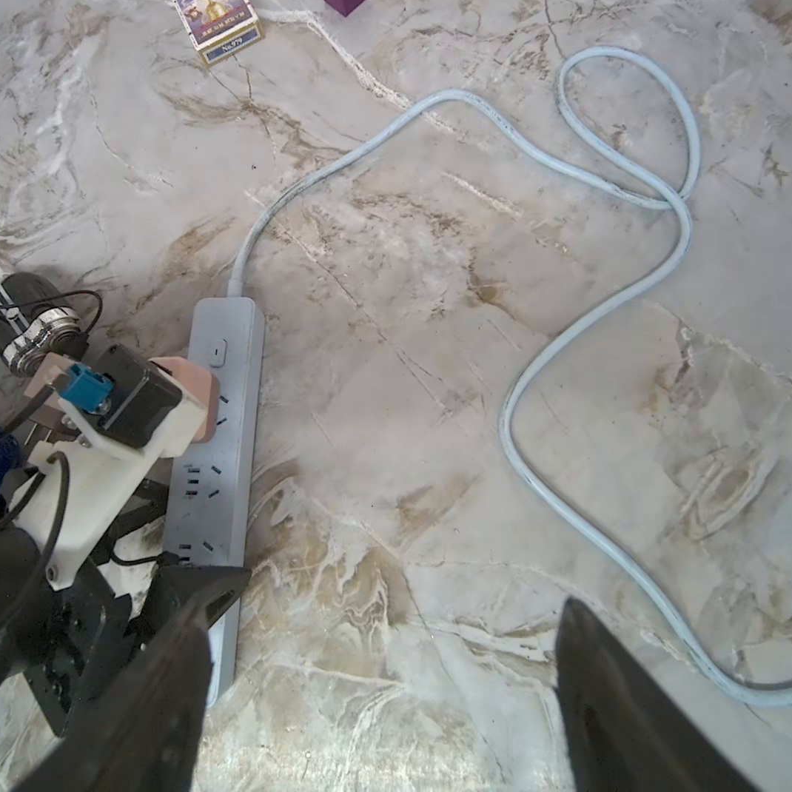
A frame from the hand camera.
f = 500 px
The off-center distance of the grey power strip at (222, 443) from the gripper centerline is 10.4cm to the left.
Relative to my fingers, the shaver at (24, 323) is on my left.
The range from the camera to the shaver at (24, 323) is 35.2cm.
From the lens, the grey power strip at (222, 443) is about 31.5cm away.
